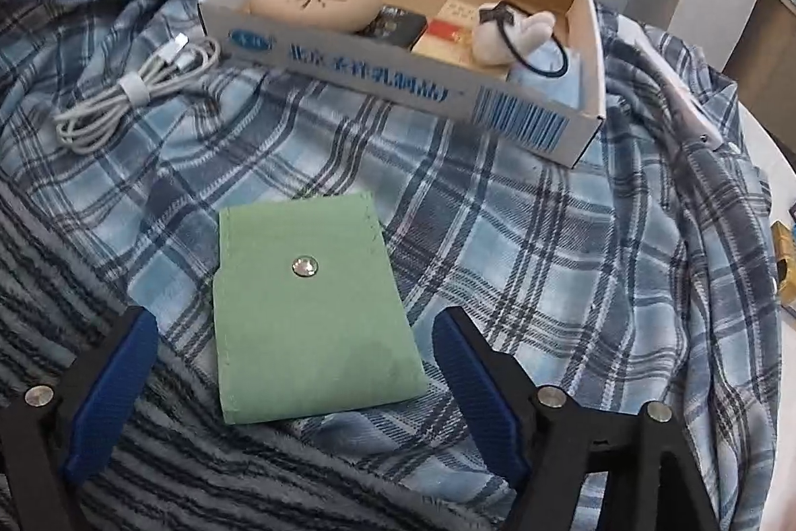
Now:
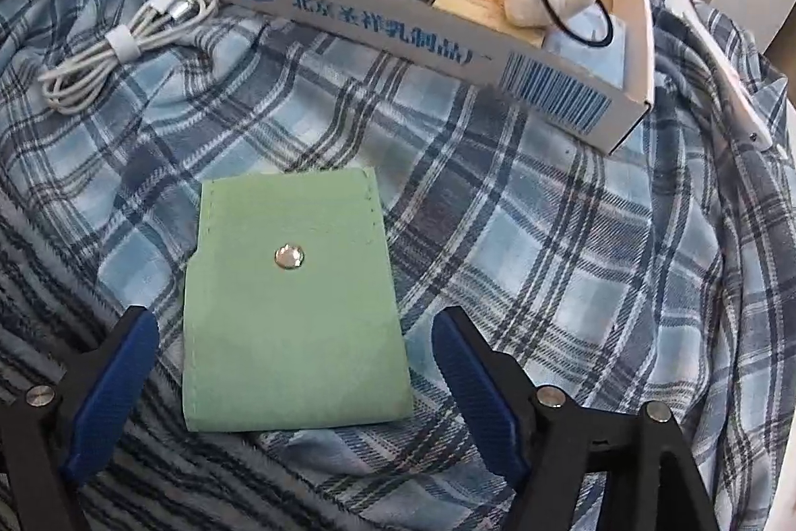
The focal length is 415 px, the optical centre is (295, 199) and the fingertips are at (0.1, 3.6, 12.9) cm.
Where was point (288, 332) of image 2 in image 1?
[309, 330]
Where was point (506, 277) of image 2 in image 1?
[492, 274]
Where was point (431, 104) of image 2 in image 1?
[414, 137]
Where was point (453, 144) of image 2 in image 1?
[436, 169]
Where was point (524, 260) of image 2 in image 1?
[506, 260]
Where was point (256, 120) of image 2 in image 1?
[263, 156]
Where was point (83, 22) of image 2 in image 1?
[93, 70]
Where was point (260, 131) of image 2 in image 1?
[267, 165]
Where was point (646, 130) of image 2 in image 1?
[603, 145]
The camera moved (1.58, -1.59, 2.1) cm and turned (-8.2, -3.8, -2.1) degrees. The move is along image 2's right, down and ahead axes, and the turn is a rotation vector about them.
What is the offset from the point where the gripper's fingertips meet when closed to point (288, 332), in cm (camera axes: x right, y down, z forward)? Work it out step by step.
In image 1: (309, 330)
Lens distortion: small
With the camera's turn undone = (309, 330) rotated by (8.2, 3.8, 2.1) degrees = (332, 268)
Disparity in y = 268 - 332 = -64 px
Pixels from centre = 268 - 199 = 69 px
Depth = (focal length * move down - pixels from centre * move ahead) / disparity = (415 * (-1.59) - 69 * 2.1) / (-64) = (-659.85 - 144.9) / (-64) = -804.75 / (-64) = 12.6 cm
Right of the camera ≈ -0.2 cm
Down from the camera ≈ 4.2 cm
Offset = (right, down, depth) - fingertips = (-0.2, 4.2, 12.6) - (0.1, 3.6, 12.9) = (-0.3, 0.6, -0.3) cm
Between the fingers? yes
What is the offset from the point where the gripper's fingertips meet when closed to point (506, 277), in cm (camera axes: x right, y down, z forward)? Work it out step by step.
In image 1: (492, 274)
Lens distortion: large, but it has little effect on this depth
With the camera's turn undone = (492, 274) rotated by (8.2, 3.8, 2.1) degrees = (521, 223)
Disparity in y = 223 - 277 = -54 px
Pixels from centre = 223 - 199 = 24 px
Depth = (focal length * move down - pixels from centre * move ahead) / disparity = (415 * (-1.59) - 24 * 2.1) / (-54) = (-659.85 - 50.4) / (-54) = -710.25 / (-54) = 13.2 cm
Right of the camera ≈ 7.5 cm
Down from the camera ≈ 2.8 cm
Offset = (right, down, depth) - fingertips = (7.5, 2.8, 13.2) - (0.1, 3.6, 12.9) = (7.4, -0.8, 0.3) cm
Between the fingers? no
